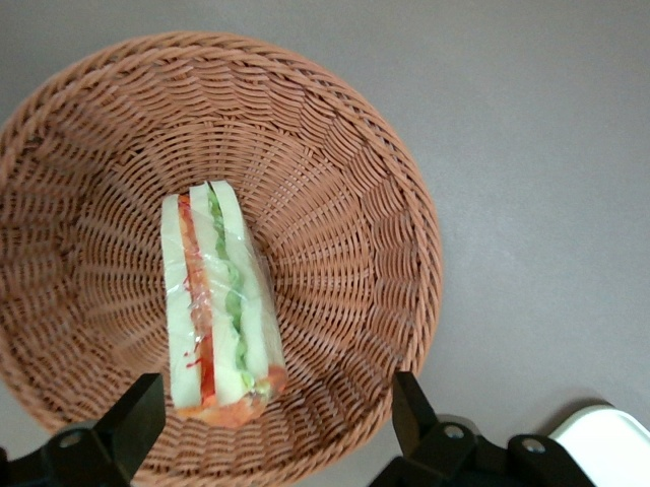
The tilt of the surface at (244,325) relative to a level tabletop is 50°.
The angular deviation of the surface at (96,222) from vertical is 85°.
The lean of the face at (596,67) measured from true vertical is 90°.
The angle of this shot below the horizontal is 81°.
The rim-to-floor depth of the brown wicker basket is 4.3 centimeters.
